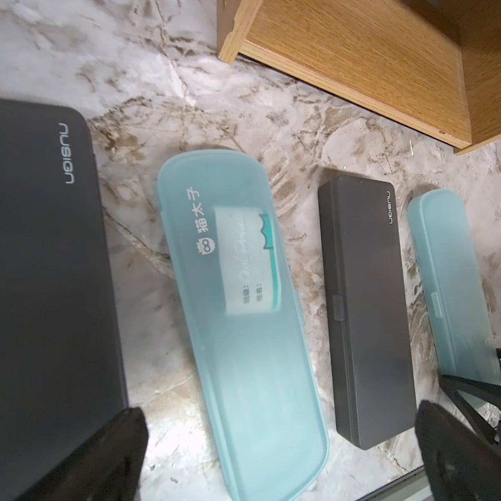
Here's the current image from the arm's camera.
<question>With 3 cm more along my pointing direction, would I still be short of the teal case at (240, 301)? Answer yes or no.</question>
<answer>Yes.</answer>
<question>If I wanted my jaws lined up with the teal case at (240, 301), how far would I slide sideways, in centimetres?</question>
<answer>Left 2.5 cm.</answer>
